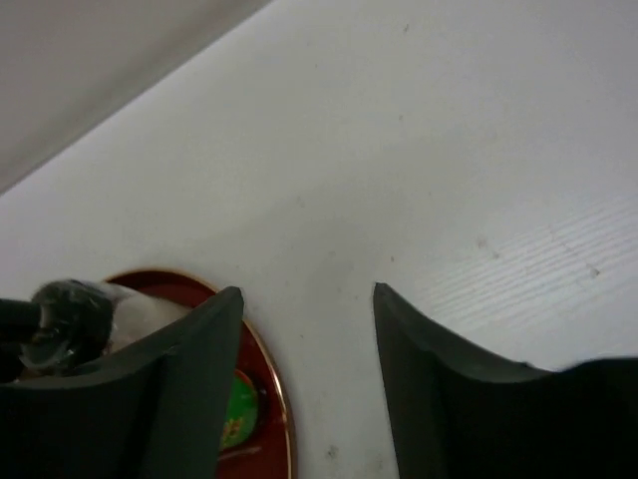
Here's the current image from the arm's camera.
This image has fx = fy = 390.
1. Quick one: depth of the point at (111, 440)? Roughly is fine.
0.06m
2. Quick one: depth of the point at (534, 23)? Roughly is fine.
0.30m
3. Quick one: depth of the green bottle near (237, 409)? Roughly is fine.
0.25m
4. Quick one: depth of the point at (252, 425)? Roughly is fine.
0.27m
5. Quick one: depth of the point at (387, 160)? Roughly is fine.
0.31m
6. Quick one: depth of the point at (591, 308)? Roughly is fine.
0.23m
